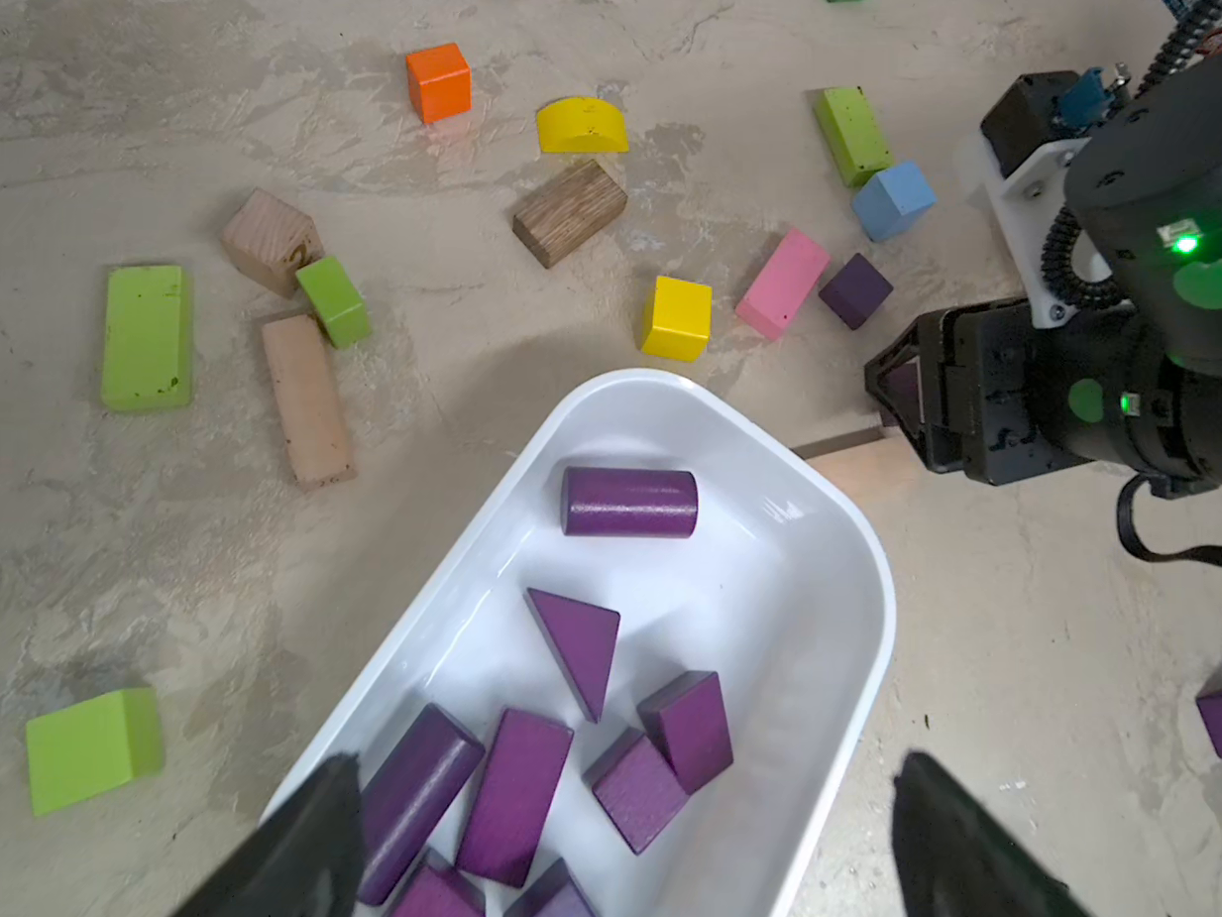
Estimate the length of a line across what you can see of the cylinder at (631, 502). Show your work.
True size ≈ 5.9 cm
Edge pixels: (564, 501), (696, 503)
Apparent size = √((696 − 564)² + (503 − 501)²) = 132 px
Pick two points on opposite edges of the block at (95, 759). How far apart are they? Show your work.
True size ≈ 2.9 cm
Edge pixels: (77, 704), (106, 790)
Apparent size = √((106 − 77)² + (790 − 704)²) = 91 px
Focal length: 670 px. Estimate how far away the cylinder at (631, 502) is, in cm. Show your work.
Depth = focal length × true size / apparent size = 670 × 5.9 / 132 = 29.9 cm
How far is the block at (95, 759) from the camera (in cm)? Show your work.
Depth = focal length × true size / apparent size = 670 × 2.9 / 91 = 21.4 cm
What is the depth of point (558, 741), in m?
0.260
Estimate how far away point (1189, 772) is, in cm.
33.9
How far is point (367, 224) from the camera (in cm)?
34.2
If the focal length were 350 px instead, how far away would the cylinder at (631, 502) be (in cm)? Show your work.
Depth = focal length × true size / apparent size = 350 × 5.9 / 132 = 15.6 cm
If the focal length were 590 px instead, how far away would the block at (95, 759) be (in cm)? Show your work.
Depth = focal length × true size / apparent size = 590 × 2.9 / 91 = 18.8 cm
